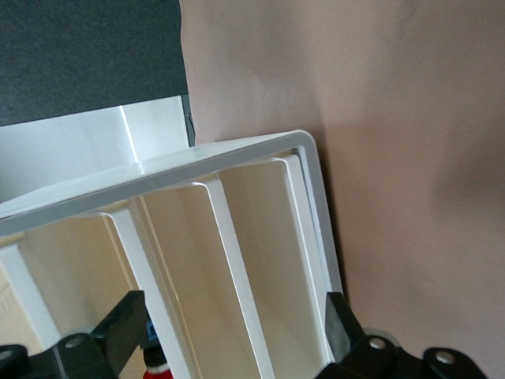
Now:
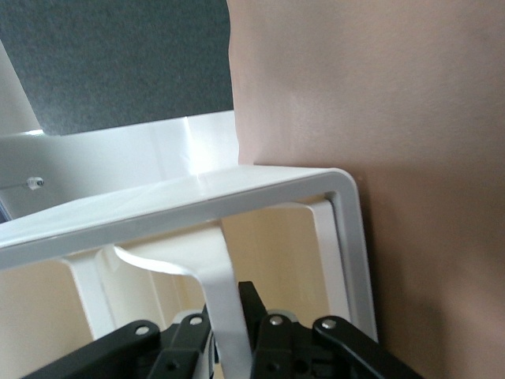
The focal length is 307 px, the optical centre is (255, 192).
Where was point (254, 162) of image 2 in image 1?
[215, 140]
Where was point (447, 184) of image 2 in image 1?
[377, 131]
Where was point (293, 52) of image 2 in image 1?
[253, 40]
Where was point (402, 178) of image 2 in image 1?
[348, 132]
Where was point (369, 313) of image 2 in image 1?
[330, 238]
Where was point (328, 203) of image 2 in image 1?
[295, 156]
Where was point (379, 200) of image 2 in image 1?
[332, 151]
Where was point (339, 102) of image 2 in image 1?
[298, 80]
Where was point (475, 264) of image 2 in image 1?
[396, 179]
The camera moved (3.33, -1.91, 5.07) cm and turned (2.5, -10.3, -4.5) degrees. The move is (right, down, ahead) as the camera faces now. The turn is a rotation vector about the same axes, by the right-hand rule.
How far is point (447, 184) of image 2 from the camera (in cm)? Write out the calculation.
In image 1: (377, 131)
Lens distortion: small
Without the rotation = (377, 131) rotated by (-2.5, 10.3, 4.5) degrees = (450, 153)
Shift in y = 153 - 184 = -31 px
Pixels from centre = 153 - 192 = -39 px
Depth = (focal length · move down - pixels from centre · move ahead) / shift = (307 · (-1.91) - (-39) · 5.07) / (-31) = (-586.37 - (-197.73)) / (-31) = -388.64 / (-31) = 12.5 cm
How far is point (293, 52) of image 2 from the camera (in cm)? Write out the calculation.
In image 1: (253, 40)
Lens distortion: small
Without the rotation = (253, 40) rotated by (-2.5, 10.3, 4.5) degrees = (320, 56)
Shift in x = 320 - 293 = 27 px
Pixels from centre = 320 - 255 = 65 px
Depth = (focal length · move right - pixels from centre · move ahead) / shift = (307 · 3.33 - 65 · 5.07) / 27 = (1022.31 - 329.55) / 27 = 692.76 / 27 = 25.7 cm
